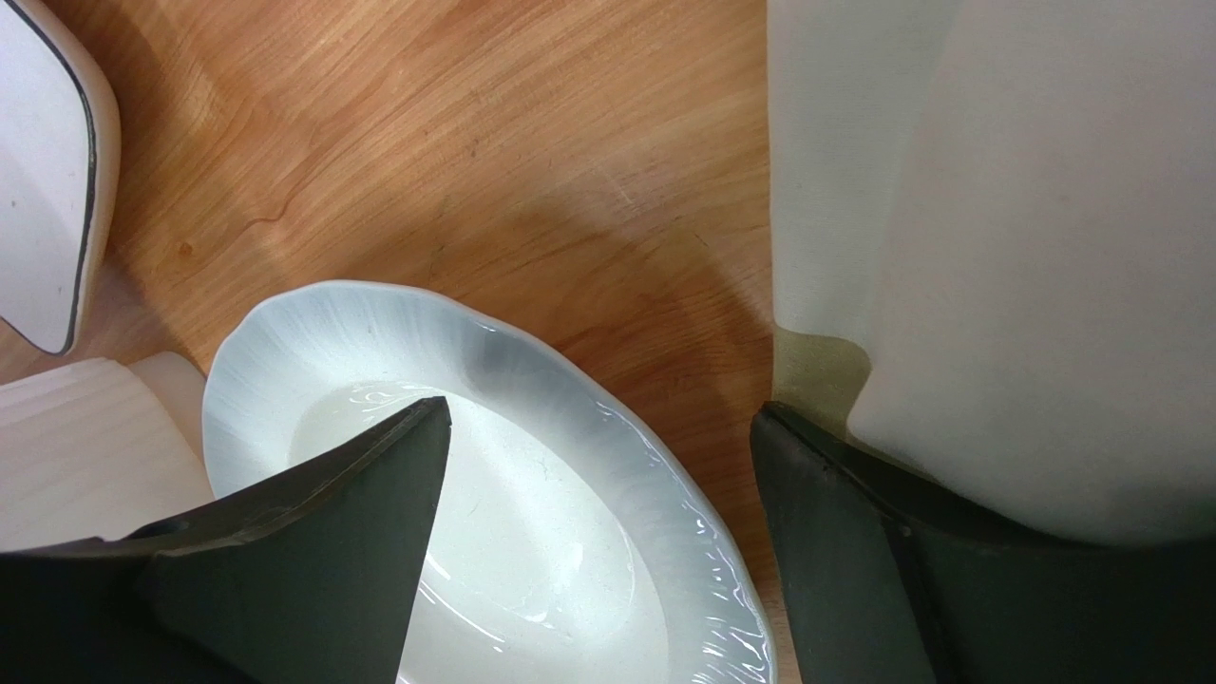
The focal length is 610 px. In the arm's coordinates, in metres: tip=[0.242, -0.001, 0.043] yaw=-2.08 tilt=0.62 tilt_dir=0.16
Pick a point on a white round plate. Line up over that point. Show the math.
White round plate: pixel (584, 590)
Spot straight below the gripper: (597, 410)
Gap right in the picture ≈ -0.020 m
Gap up in the picture ≈ -0.094 m
Picture right, in the arm's axes = (cos(yaw), sin(yaw)) = (cos(-2.08), sin(-2.08)) = (-0.487, -0.873)
Picture up, in the arm's axes = (-sin(yaw), cos(yaw)) = (0.873, -0.487)
Move = gap right · picture right + gap up · picture up = -0.020 · (-0.487, -0.873) + (-0.094) · (0.873, -0.487) = (-0.072, 0.063) m
New position = tip + move = (0.242, -0.001) + (-0.072, 0.063) = (0.170, 0.062) m
Length of the move = √((-0.072)² + 0.063²) = 0.096 m
Lined up before moving (within 0.02 m)? 0.096 ≥ 0.02, so no
